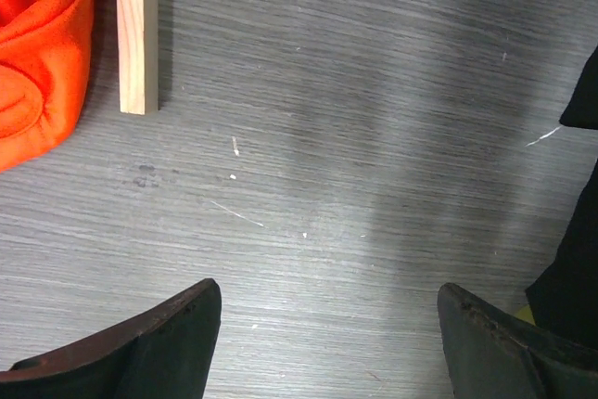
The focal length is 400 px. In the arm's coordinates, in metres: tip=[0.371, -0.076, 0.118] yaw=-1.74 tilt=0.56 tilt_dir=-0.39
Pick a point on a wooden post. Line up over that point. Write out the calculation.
Wooden post: at (145, 70)
Where the gripper would land: (308, 201)
Gap right in the image ≈ -0.079 m
Gap up in the image ≈ 0.075 m
Image right, in the arm's axes = (cos(yaw), sin(yaw)) = (cos(-1.74), sin(-1.74)) = (-0.168, -0.986)
Image up, in the arm's axes = (-sin(yaw), cos(yaw)) = (0.986, -0.168)
Move = gap right × image right + gap up × image up = -0.079 × (-0.168, -0.986) + 0.075 × (0.986, -0.168) = (0.087, 0.065) m
Goal = tip + move = (0.371, -0.076) + (0.087, 0.065) = (0.458, -0.011) m
Distance to move = √(0.087² + 0.065²) = 0.109 m
Lined up before the move (within 0.02 m)? 0.109 ≥ 0.02, so no
